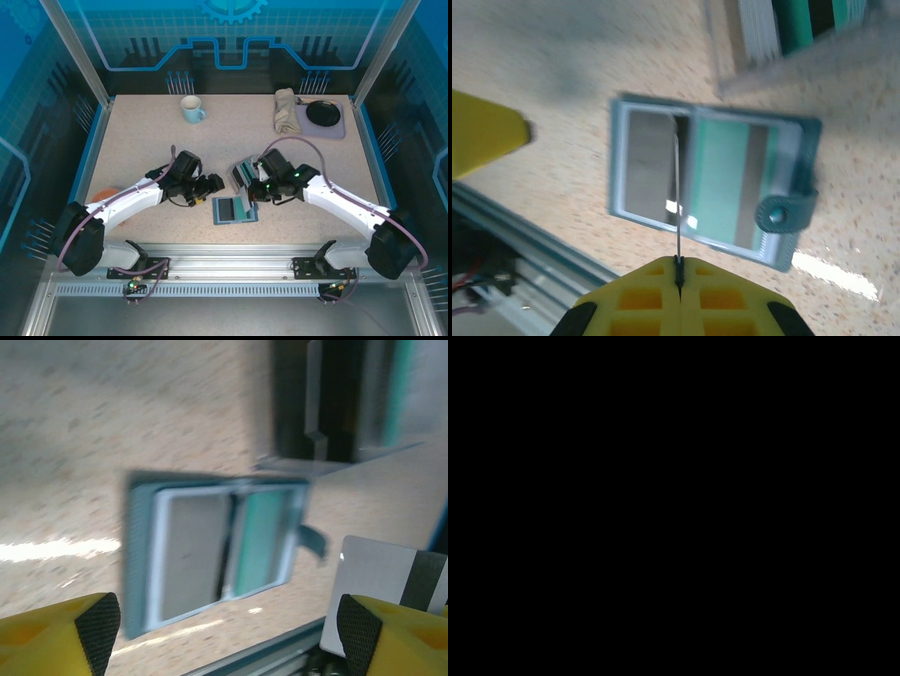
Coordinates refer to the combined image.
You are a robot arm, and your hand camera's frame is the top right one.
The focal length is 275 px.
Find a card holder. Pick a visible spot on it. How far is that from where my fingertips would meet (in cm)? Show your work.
Where the fingertips would meet: at (680, 272), depth ≈ 9.3 cm
Card holder: at (615, 168), depth ≈ 23.6 cm
Ahead = object depth - fingertip depth = 23.6 - 9.3 = 14.3 cm
Right of the fingertips ≈ -5.4 cm
Down from the fingertips ≈ -3.7 cm
Total distance = √(ahead² + right² + down²) = √(14.3² + (-5.4)² + (-3.7)²) = 15.7 cm
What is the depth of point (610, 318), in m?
0.057
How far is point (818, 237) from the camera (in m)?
0.178
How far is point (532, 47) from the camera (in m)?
0.275
